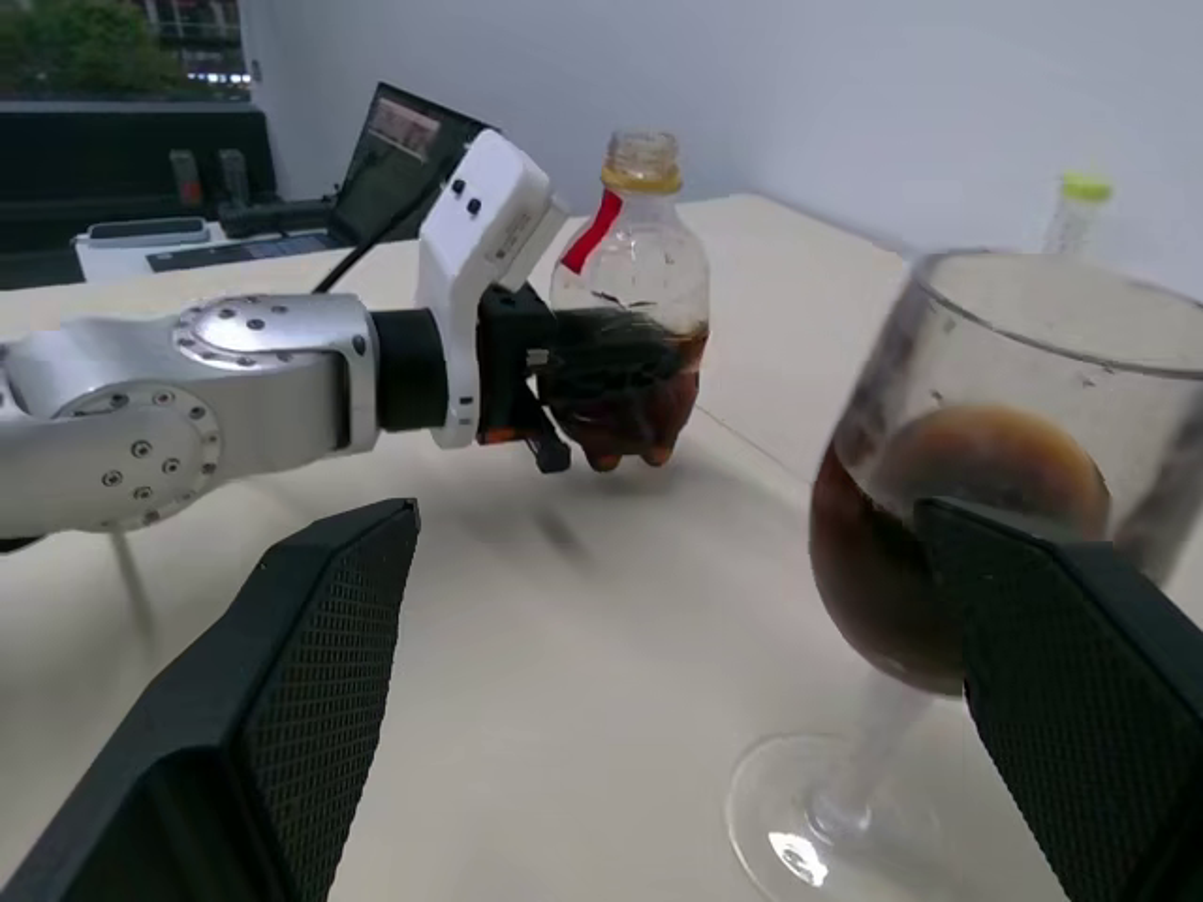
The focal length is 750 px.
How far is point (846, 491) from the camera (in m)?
0.16
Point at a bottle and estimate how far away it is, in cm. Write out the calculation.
Position in the image: (632, 273)
Edge pixels: (610, 468), (652, 132)
Span in the image = √((652 − 610)² + (468 − 132)²) = 339 px
Physical span ≈ 15.1 cm
Distance = focal length × physical span ÷ span in the image = 750 × 15.1 ÷ 339 = 33.4 cm
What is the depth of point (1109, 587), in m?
0.07
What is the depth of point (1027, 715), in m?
0.08
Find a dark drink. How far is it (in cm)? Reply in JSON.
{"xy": [621, 376], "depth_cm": 32.8}
